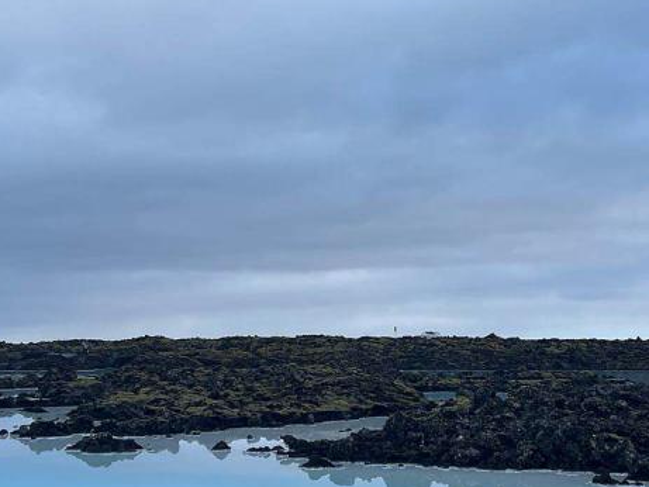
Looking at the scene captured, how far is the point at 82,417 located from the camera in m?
43.2

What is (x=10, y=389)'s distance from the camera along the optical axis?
62.1 meters

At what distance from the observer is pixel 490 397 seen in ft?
126

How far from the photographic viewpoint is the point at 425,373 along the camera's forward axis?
224 ft

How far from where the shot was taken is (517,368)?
75966 millimetres

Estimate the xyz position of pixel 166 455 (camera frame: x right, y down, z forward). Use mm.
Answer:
(-4838, 6548, 34732)

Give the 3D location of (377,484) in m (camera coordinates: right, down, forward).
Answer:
(1.31, 5.98, 27.32)

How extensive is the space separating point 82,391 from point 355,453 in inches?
1034

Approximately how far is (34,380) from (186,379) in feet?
53.8

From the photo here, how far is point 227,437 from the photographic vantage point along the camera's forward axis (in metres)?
39.3

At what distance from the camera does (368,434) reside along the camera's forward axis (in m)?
32.8

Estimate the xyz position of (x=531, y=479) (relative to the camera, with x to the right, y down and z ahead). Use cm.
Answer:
(511, 584, 2703)

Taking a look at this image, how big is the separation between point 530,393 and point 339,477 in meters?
15.1

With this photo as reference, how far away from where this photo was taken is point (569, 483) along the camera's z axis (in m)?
26.1

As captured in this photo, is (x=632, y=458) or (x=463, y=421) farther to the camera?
(x=463, y=421)

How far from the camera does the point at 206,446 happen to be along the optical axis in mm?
36632

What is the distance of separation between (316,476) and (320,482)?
0.96 meters

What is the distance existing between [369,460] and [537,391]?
12813 millimetres

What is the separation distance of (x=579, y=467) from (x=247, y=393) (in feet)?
75.5
